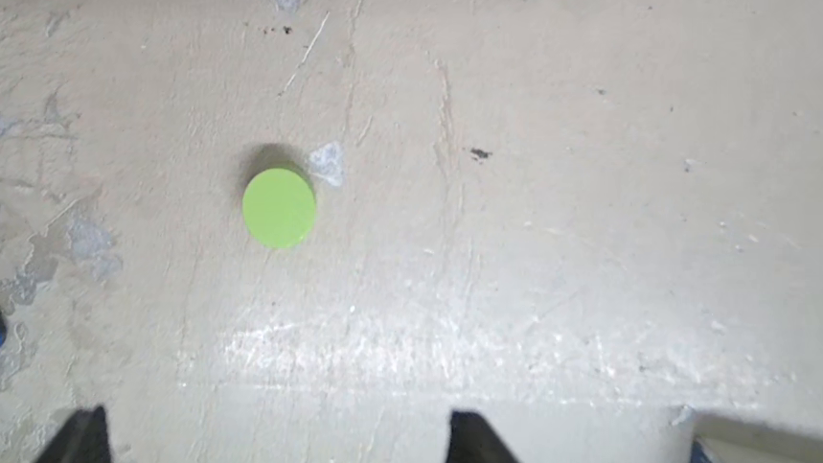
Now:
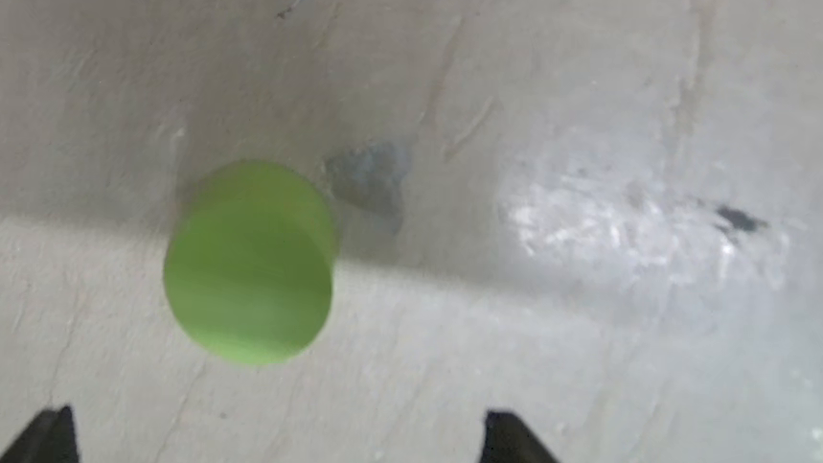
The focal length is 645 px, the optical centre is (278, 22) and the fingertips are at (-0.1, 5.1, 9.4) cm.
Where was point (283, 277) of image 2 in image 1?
[294, 208]
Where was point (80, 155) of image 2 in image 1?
[196, 173]
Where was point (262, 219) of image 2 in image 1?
[283, 181]
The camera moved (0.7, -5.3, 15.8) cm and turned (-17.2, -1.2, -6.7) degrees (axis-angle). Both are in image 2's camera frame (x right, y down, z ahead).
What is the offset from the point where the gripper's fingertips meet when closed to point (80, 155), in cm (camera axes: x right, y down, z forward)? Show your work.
In image 1: (196, 173)
Lens distortion: small
Without the rotation = (196, 173) rotated by (17.2, 1.2, 6.7) degrees = (206, -33)
Disparity in y = -33 - 155 = -188 px
Pixels from centre = -33 - 22 = -55 px
Depth = (focal length * move down - pixels from centre * move ahead) / disparity = (645 * (-5.3) - (-55) * 15.8) / (-188) = (-3418.5 - (-869)) / (-188) = -2549.5 / (-188) = 13.6 cm
Right of the camera: about -4.2 cm
Down from the camera: about 2.6 cm
From the fingertips = (right, down, depth) - fingertips = (-4.2, 2.6, 13.6) - (-0.1, 5.1, 9.4) = (-4.1, -2.5, 4.2) cm
Is that point where the fingertips would close? no
